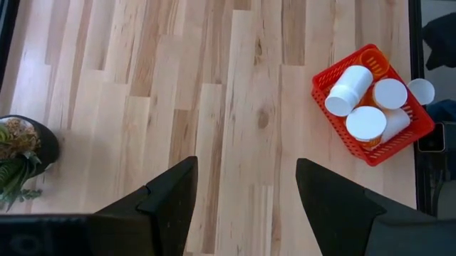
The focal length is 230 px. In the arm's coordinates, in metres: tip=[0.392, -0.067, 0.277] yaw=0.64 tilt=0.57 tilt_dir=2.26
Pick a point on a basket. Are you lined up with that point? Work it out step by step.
Basket: pixel (417, 131)
Spot straight below the gripper: (242, 178)
Gap right in the image ≈ 0.254 m
Gap up in the image ≈ 0.063 m
Image right, in the arm's axes = (cos(yaw), sin(yaw)) = (cos(0.64), sin(0.64)) = (0.802, 0.597)
Image up, in the arm's axes = (-sin(yaw), cos(yaw)) = (-0.597, 0.802)
Move = gap right × image right + gap up × image up = 0.254 × (0.802, 0.597) + 0.063 × (-0.597, 0.802) = (0.166, 0.202) m
Goal = tip + move = (0.392, -0.067) + (0.166, 0.202) = (0.558, 0.135) m
Distance to move = √(0.166² + 0.202²) = 0.261 m
Lined up (within 0.02 m)? 0.261 ≥ 0.02, so no
